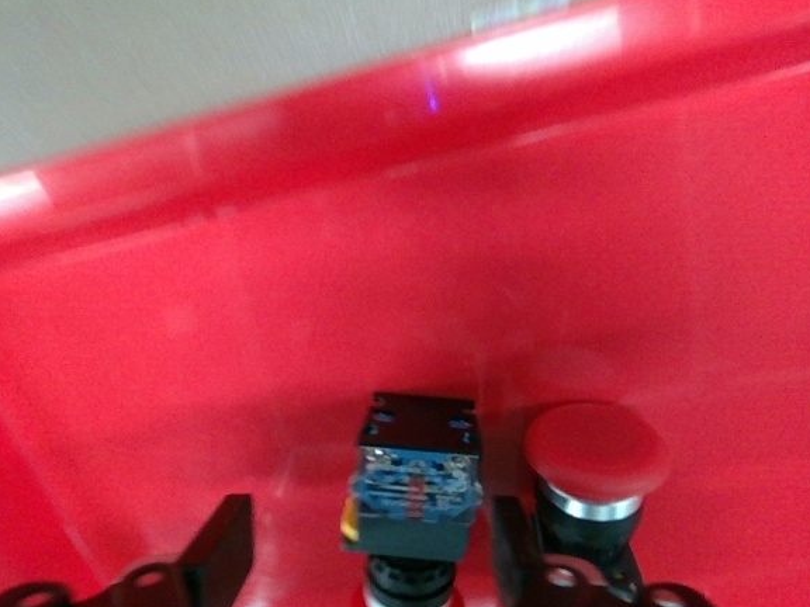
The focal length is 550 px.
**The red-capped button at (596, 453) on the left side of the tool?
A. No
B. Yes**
A

